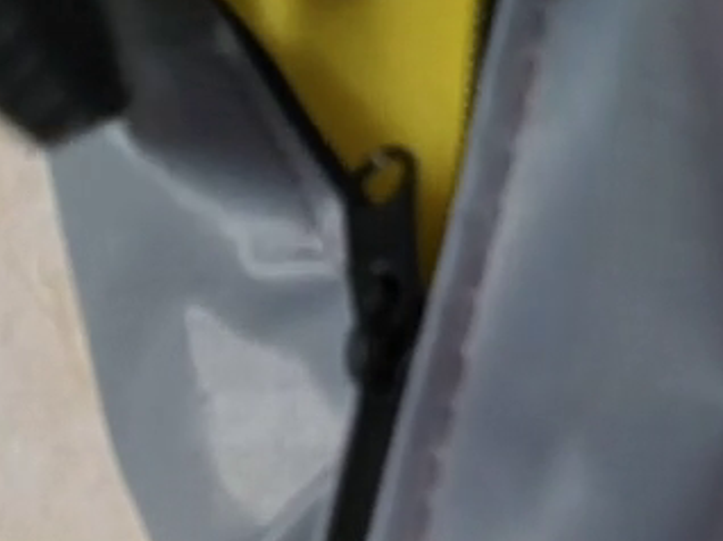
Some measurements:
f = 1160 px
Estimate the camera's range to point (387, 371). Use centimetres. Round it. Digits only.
9
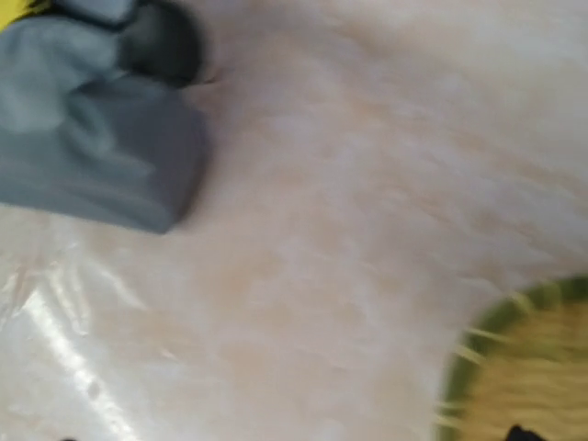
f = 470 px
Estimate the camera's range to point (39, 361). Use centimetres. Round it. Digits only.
24
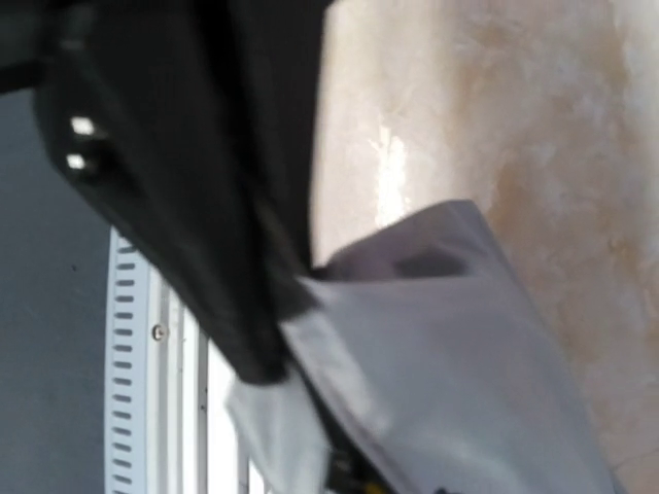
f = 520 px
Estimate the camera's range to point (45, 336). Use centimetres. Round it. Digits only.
37
